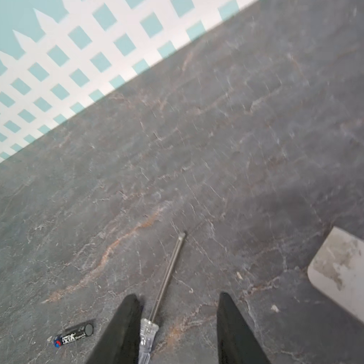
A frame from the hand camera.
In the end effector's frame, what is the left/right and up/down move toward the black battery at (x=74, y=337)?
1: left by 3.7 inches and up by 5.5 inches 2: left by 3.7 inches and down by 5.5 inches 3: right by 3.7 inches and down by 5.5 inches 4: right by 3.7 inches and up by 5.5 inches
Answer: 2
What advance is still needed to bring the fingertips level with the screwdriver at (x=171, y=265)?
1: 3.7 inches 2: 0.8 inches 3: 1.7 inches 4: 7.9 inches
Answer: 1
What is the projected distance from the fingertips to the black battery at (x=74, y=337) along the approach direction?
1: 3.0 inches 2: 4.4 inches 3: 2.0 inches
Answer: 1
